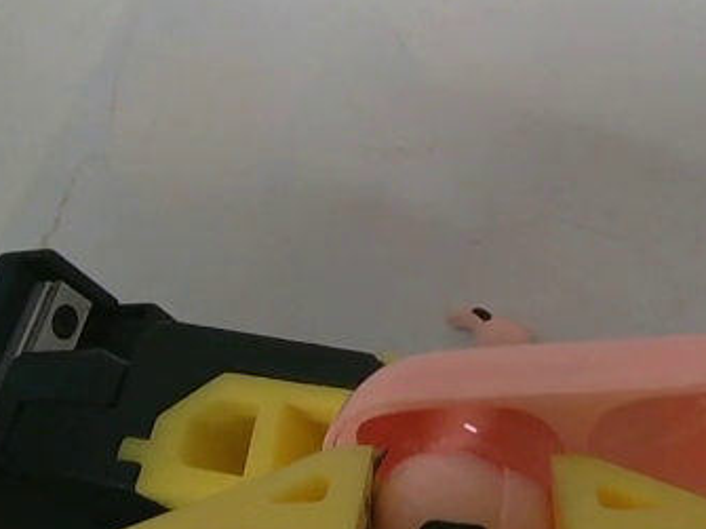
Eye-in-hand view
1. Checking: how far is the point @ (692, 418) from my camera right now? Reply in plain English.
It's roughly 9.1 centimeters from the lens.
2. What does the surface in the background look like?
It is a plain, whitish-grey surface with a few faint marks.
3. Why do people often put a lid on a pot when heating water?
A lid keeps the heat in, so the water boils sooner.
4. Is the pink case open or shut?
The pink case is open, as its hollows can be seen.
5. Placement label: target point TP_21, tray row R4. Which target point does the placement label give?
The label gives target point TP_21.
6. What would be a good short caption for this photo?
A gripper with yellow fingers reaches over a pink earbud case, with a loose earbud lying beyond it.
